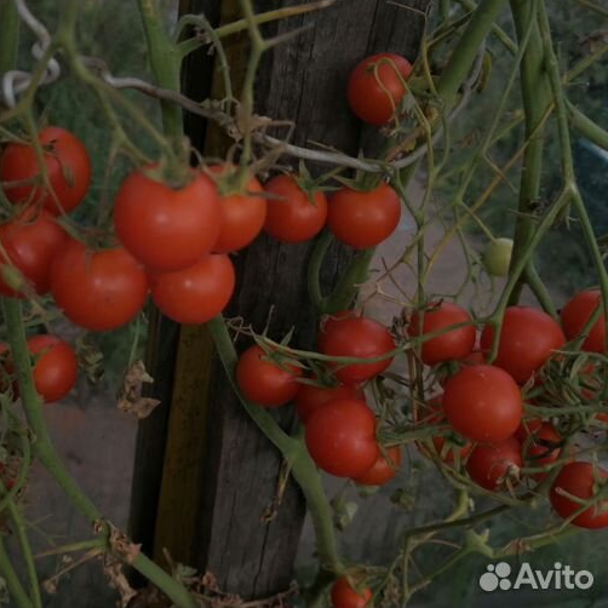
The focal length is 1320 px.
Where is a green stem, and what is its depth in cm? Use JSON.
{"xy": [59, 466], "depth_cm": 50.2}
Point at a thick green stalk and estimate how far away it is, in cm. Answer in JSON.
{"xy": [532, 122], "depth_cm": 48.1}
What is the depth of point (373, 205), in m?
0.476
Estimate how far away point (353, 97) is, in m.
0.497
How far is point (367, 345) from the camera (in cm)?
50.0
